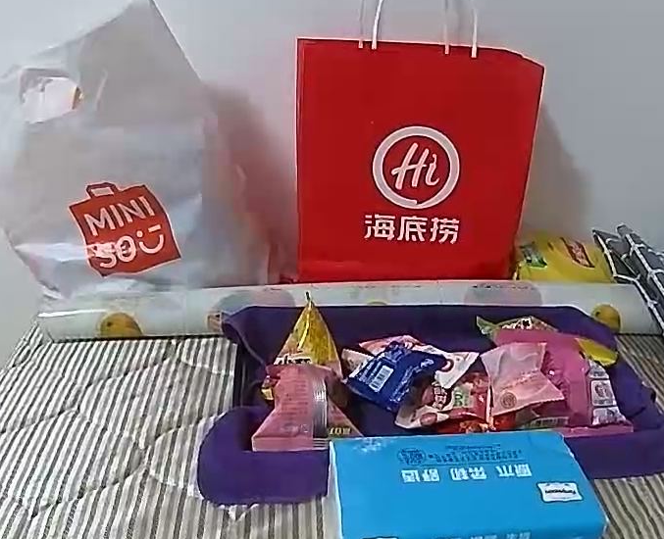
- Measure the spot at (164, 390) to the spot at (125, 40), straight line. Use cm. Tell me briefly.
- Just about 29.7 centimetres.
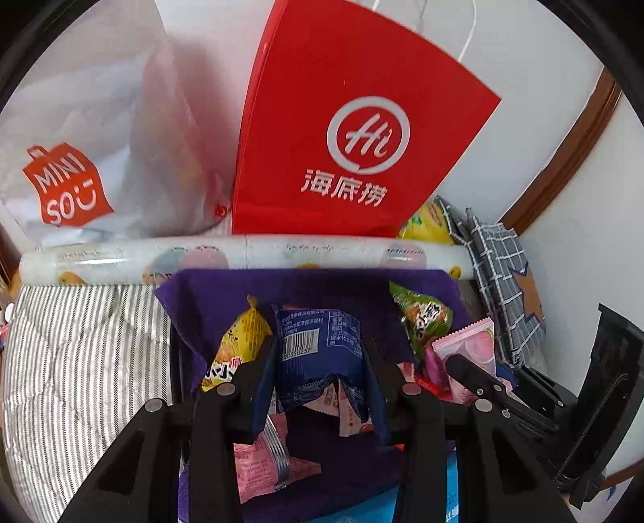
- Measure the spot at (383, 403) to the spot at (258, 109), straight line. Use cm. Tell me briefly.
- Just about 20.9 centimetres.
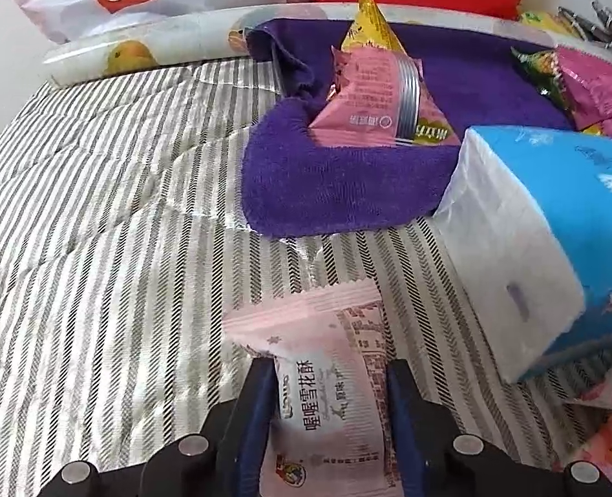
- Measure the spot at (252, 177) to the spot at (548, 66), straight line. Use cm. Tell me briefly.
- Just about 27.8 centimetres.
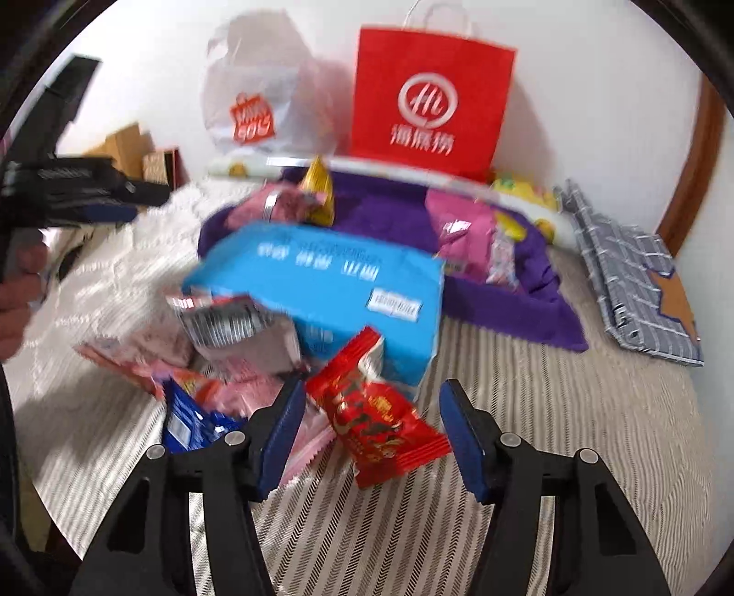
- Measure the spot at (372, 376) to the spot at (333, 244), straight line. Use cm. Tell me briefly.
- Just about 9.5 centimetres.
